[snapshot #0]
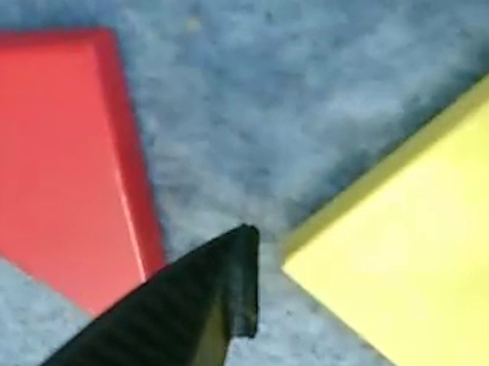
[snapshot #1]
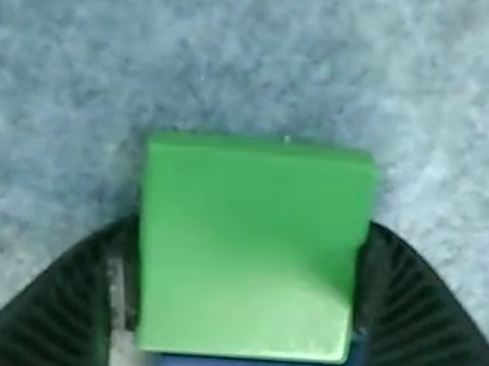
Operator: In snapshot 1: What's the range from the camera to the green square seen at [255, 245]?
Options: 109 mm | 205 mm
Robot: 109 mm
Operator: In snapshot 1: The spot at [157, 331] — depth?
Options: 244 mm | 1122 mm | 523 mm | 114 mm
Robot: 114 mm
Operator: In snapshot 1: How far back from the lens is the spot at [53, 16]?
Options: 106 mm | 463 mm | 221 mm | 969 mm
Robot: 106 mm
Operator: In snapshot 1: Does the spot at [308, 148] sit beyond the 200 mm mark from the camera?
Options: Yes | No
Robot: No
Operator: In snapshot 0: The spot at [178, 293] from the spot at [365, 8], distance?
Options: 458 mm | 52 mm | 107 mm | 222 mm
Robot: 52 mm
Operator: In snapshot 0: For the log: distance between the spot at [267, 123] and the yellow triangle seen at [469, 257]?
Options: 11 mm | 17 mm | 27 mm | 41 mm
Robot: 41 mm
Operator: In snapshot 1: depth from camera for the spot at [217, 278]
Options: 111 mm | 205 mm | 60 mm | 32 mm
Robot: 111 mm
